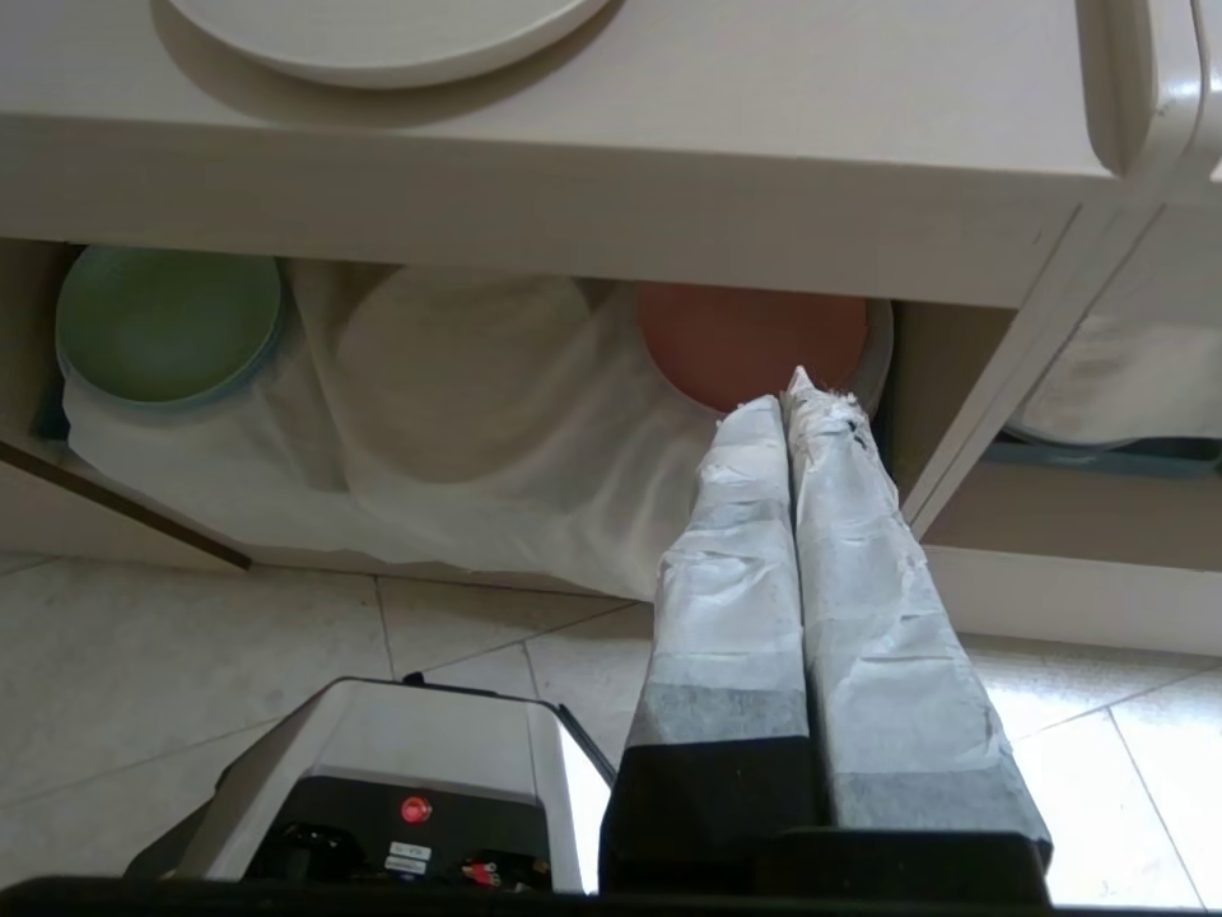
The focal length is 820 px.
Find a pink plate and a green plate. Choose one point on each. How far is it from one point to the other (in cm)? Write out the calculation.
Pink plate: at (747, 340), depth: about 71.1 cm
Green plate: at (166, 325), depth: about 75.5 cm
Gap across the image: about 53.8 cm
Depth gap = 75.5 - 71.1 = 4.4 cm
Distance = sqrt(gap across the image^2 + depth gap^2) = sqrt(53.8^2 + 4.4^2) = 54.0 cm
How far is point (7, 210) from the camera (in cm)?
37.3
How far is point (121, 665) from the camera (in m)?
1.140
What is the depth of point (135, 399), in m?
0.724
